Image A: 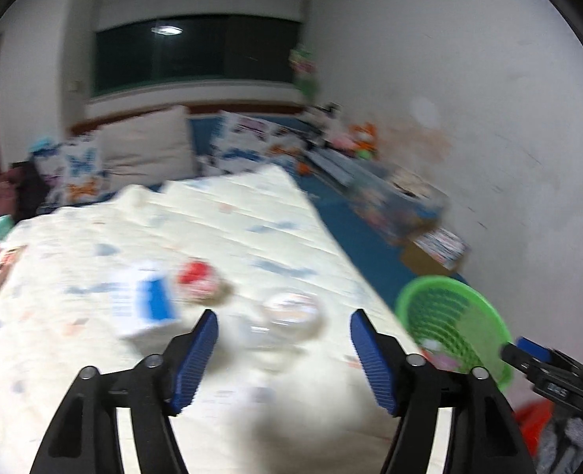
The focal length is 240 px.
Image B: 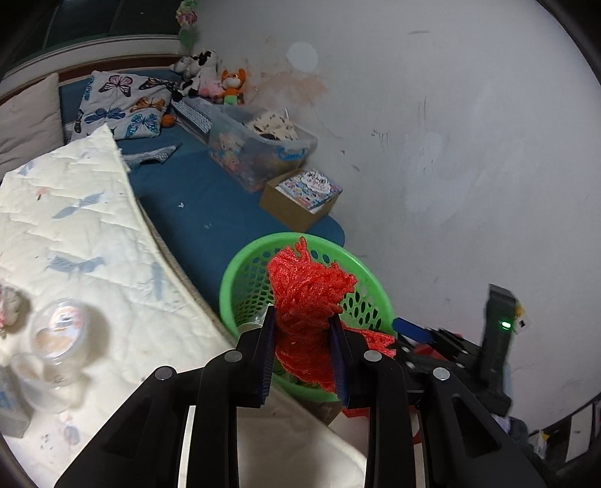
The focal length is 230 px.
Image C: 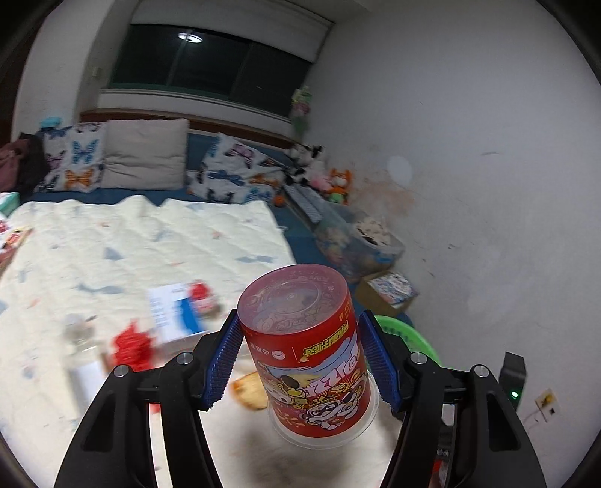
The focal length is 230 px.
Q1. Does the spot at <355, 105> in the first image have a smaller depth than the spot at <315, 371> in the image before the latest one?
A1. no

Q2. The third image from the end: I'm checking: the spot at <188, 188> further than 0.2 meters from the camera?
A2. yes

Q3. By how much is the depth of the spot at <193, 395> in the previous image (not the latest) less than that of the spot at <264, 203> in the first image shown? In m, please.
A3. 0.432

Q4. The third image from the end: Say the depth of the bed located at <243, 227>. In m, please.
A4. 0.418

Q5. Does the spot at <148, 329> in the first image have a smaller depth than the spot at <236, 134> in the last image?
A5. yes

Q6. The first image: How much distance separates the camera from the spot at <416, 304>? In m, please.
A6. 0.432

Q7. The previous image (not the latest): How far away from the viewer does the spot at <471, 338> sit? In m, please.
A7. 0.783

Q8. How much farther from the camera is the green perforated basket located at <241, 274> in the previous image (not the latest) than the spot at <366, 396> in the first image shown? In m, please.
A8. 0.123

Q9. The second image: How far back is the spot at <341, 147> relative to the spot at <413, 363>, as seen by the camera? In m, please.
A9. 0.707

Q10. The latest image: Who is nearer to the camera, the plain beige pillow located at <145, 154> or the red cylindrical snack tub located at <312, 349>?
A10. red cylindrical snack tub

